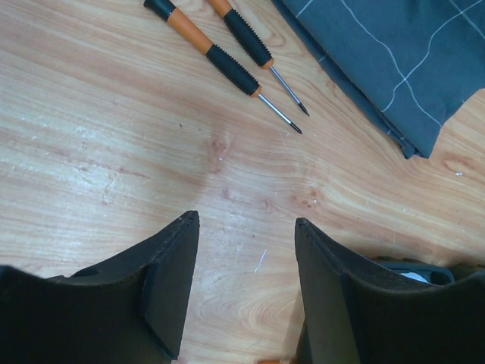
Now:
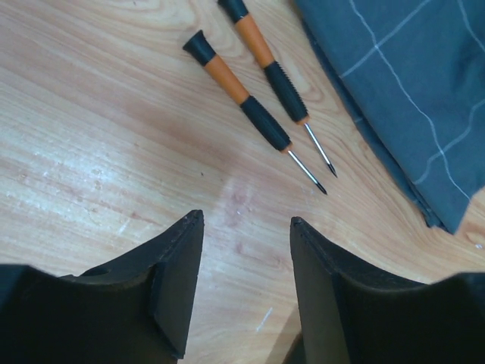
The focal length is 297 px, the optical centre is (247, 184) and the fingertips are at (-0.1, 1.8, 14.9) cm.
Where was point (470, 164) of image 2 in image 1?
[436, 89]
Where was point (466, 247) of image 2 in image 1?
[446, 175]
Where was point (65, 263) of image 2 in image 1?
[64, 221]
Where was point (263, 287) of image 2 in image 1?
[255, 229]
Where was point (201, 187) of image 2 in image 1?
[181, 138]
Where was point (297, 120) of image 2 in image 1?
[262, 64]
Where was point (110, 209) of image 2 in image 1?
[99, 166]
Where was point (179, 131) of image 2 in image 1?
[153, 86]
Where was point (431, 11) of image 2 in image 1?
out of view
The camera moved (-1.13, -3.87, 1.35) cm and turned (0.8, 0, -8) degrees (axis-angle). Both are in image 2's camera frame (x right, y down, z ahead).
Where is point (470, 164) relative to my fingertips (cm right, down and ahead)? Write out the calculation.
Match in image 1: (436, 89)
Lens distortion: small
With the camera's turn undone = (436, 89) rotated by (-0.8, 0, 8) degrees = (446, 121)
Shift in y = 121 - 164 = -43 px
Pixels from centre = 121 - 184 = -63 px
Depth = (focal length * move down - pixels from centre * move ahead) / shift = (297 * (-3.87) - (-63) * 1.35) / (-43) = (-1149.39 - (-85.05)) / (-43) = -1064.34 / (-43) = 24.8 cm
Right of the camera ≈ 19.0 cm
Down from the camera ≈ -1.7 cm
From the fingertips = (right, down, depth) - fingertips = (19.0, -1.7, 24.8) - (-0.1, 1.8, 14.9) = (19.1, -3.5, 9.9) cm
Between the fingers? no
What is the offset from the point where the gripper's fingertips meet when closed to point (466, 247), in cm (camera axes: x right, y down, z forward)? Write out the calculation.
Match in image 1: (446, 175)
Lens distortion: small
With the camera's turn undone = (446, 175) rotated by (-0.8, 0, 8) degrees = (445, 207)
Shift in y = 207 - 247 = -40 px
Pixels from centre = 207 - 184 = 23 px
Depth = (focal length * move down - pixels from centre * move ahead) / shift = (297 * (-3.87) - 23 * 1.35) / (-40) = (-1149.39 - 31.05) / (-40) = -1180.44 / (-40) = 29.5 cm
Right of the camera ≈ 22.1 cm
Down from the camera ≈ 6.3 cm
From the fingertips = (right, down, depth) - fingertips = (22.1, 6.3, 29.5) - (-0.1, 1.8, 14.9) = (22.2, 4.5, 14.6) cm
Between the fingers? no
